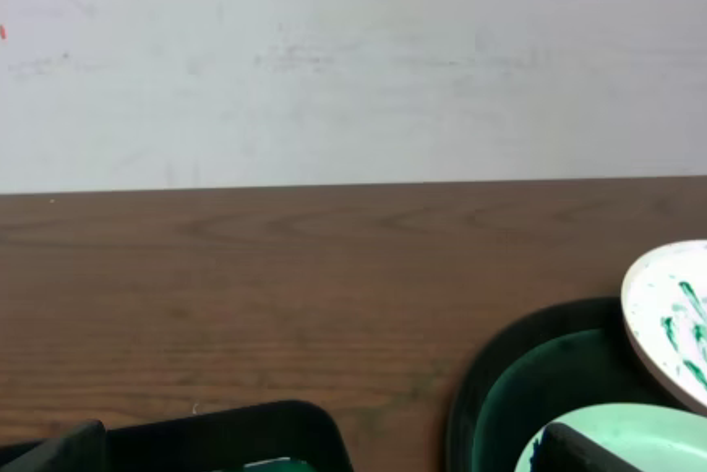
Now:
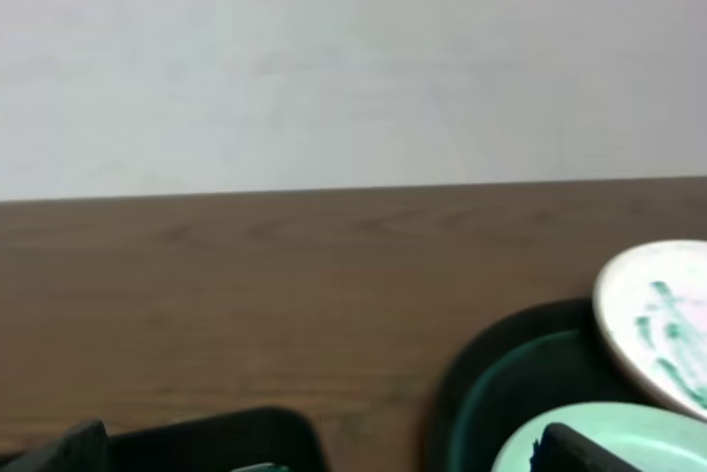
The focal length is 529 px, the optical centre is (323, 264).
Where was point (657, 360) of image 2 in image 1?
[683, 362]
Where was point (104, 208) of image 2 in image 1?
[124, 200]
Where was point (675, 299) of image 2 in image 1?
[701, 300]
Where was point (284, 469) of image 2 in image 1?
[302, 464]
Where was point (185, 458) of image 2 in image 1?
[206, 450]
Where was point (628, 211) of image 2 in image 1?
[652, 210]
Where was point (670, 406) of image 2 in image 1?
[695, 409]
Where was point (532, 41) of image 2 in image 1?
[557, 35]
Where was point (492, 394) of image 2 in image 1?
[512, 393]
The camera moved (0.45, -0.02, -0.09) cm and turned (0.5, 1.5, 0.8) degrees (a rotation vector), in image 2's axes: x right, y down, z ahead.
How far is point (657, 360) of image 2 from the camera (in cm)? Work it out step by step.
Match in image 1: (683, 362)
Lens distortion: small
With the camera's turn undone = (683, 362) rotated by (-0.5, -1.5, -0.8) degrees = (665, 360)
Disparity in x = 665 - 657 = 8 px, too small to triangulate
Depth: about 35.5 cm
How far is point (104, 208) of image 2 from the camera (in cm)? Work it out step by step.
Match in image 1: (124, 200)
Lens distortion: small
With the camera's turn undone = (124, 200) rotated by (-0.5, -1.5, -0.8) degrees = (107, 207)
Disparity in x = 107 - 104 = 3 px, too small to triangulate
Depth: about 57.3 cm
